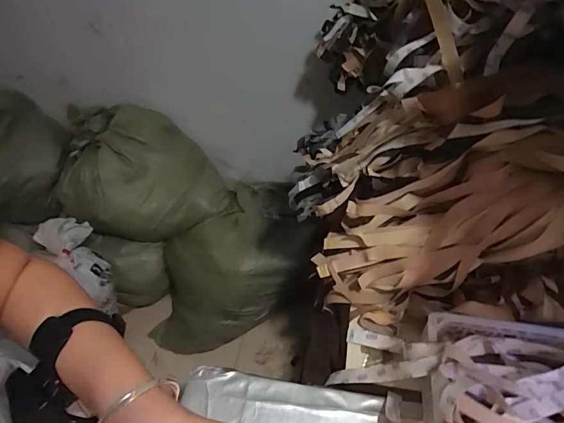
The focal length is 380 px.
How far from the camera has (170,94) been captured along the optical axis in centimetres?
144.8

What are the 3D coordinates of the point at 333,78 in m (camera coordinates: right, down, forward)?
(0.142, -0.367, 1.054)

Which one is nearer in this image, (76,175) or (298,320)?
(76,175)

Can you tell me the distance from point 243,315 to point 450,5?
1.035 metres

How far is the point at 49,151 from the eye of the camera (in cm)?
136.9

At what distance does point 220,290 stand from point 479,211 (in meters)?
0.856

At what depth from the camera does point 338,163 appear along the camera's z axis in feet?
2.420

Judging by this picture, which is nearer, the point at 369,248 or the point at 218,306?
the point at 369,248

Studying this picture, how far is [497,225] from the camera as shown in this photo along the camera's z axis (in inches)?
24.36

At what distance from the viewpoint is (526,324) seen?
580 millimetres

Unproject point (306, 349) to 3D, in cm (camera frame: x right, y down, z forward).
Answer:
(9.5, 53.0, 146.6)

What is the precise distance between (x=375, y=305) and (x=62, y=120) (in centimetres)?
137.5

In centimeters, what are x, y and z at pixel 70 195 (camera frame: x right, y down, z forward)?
(-73.1, -5.6, 131.7)

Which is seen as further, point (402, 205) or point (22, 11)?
point (22, 11)

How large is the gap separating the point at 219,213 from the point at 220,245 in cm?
15.0

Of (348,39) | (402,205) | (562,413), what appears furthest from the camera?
(348,39)

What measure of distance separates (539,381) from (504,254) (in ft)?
0.635

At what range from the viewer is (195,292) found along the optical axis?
1351 mm

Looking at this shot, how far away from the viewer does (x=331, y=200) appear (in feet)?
2.466

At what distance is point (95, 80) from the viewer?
149.8cm

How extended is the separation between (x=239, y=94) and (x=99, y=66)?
0.565m

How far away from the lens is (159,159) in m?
1.330

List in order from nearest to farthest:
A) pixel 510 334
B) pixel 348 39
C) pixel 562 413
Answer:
1. pixel 562 413
2. pixel 510 334
3. pixel 348 39
